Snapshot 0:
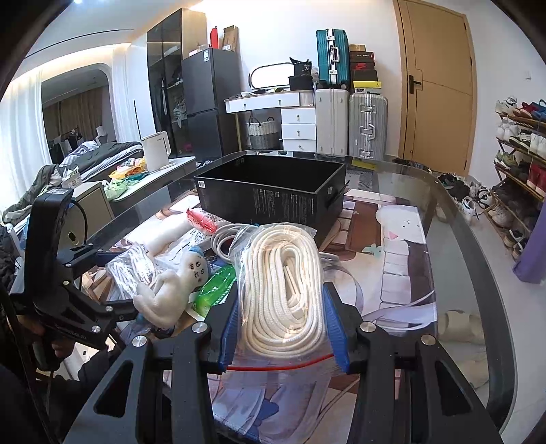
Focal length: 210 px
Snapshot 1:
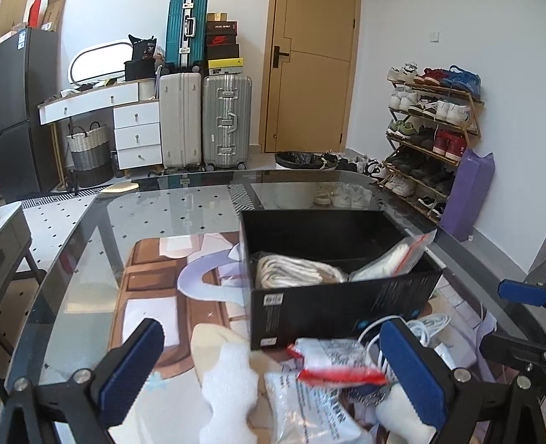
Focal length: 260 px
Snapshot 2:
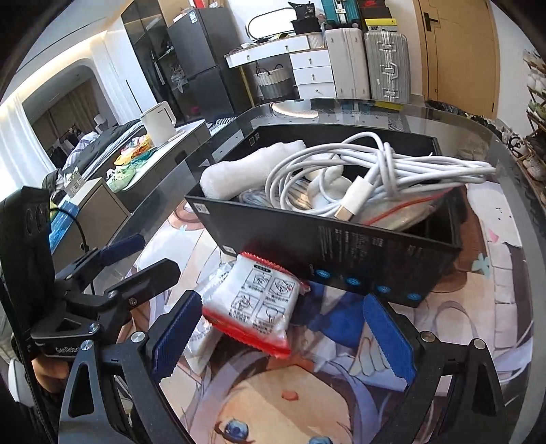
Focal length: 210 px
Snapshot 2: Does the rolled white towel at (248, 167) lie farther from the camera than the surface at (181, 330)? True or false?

true

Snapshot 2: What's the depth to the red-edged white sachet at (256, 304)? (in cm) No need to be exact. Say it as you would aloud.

twelve centimetres

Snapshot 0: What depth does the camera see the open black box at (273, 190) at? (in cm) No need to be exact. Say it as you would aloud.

twenty-one centimetres

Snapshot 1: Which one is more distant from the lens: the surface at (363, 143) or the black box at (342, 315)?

the surface at (363, 143)

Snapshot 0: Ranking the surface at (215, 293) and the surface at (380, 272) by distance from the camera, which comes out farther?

the surface at (380, 272)

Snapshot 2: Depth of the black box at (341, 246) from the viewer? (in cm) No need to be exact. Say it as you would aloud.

eleven centimetres

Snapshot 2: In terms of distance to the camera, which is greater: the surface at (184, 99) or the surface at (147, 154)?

the surface at (184, 99)

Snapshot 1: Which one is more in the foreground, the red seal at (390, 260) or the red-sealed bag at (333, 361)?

the red-sealed bag

